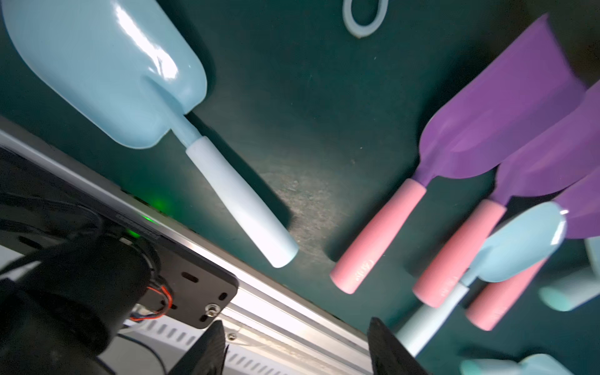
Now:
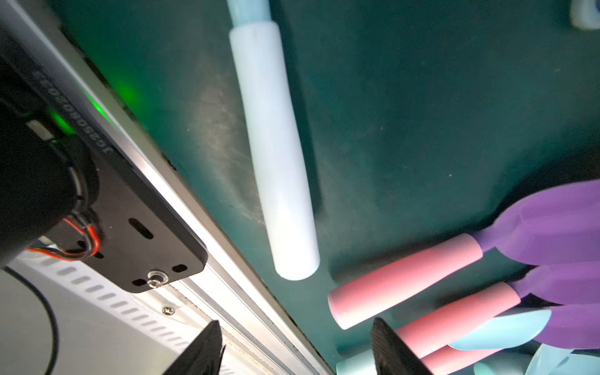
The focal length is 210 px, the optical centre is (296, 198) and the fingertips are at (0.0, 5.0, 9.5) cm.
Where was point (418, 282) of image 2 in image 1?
[388, 233]
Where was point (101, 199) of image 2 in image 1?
[163, 267]
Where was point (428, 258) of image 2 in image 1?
[387, 211]
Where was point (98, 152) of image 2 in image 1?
[153, 241]
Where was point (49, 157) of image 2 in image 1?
[133, 253]
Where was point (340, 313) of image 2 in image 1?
[342, 282]
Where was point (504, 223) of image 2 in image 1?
[429, 156]
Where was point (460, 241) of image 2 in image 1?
[404, 187]
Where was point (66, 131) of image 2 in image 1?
[136, 236]
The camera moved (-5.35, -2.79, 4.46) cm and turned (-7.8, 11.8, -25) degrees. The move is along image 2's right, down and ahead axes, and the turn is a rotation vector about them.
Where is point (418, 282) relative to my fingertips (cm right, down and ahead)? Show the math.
Match in image 1: (388, 233)
Lens distortion: small
Corrected for the turn = (388, 233) rotated by (7.8, -11.8, 25) degrees = (325, 228)
Parallax in x = 325 − 418 = -93 px
Pixels from centre = 325 − 296 = 29 px
Depth = (focal length × move right − pixels from centre × move ahead) ÷ parallax = (210 × (-5.35) − 29 × 4.46) ÷ (-93) = (-1123.5 − 129.34) ÷ (-93) = -1252.84 ÷ (-93) = 13.5 cm
Right of the camera ≈ 7.9 cm
Down from the camera ≈ 5.0 cm
From the fingertips = (right, down, depth) − fingertips = (7.9, 5.0, 13.5) − (0.0, 5.0, 9.5) = (7.9, 0.0, 4.0) cm
Between the fingers? no
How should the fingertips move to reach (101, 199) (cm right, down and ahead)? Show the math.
Match in image 1: (163, 267)
Lens distortion: small, but non-square pixels can throw off triangulation
Estimated depth ≈ 10.7 cm
Right of the camera = (x − centre x) × depth ÷ focal length = (101 − 296) × 10.7 ÷ 210 = -9.9 cm
Down from the camera = (y − centre y) × depth ÷ focal length = (199 − 198) × 10.7 ÷ 210 = 0.1 cm
From the fingertips = (right, down, depth) − fingertips = (-9.9, 0.1, 10.7) − (0.0, 5.0, 9.5) = (-9.9, -4.9, 1.2) cm
Between the fingers? no
